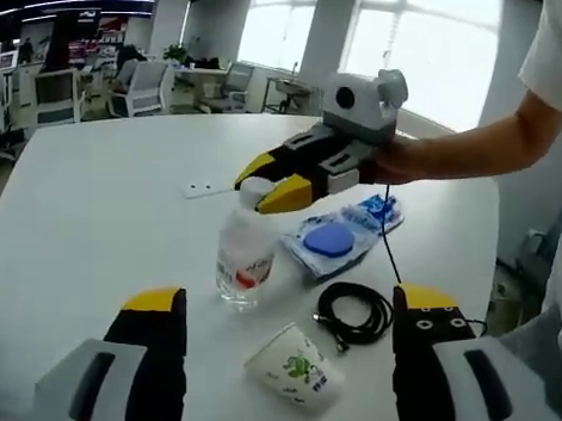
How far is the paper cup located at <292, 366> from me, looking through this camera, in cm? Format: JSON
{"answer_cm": 19.9}

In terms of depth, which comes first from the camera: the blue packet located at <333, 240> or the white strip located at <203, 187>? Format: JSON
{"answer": "blue packet"}

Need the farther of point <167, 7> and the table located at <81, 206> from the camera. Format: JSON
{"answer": "point <167, 7>"}

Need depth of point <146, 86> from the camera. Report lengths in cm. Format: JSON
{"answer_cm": 197.0}

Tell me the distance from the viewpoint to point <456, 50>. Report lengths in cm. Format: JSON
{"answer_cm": 158.3}

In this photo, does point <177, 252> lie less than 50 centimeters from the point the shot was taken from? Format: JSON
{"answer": true}

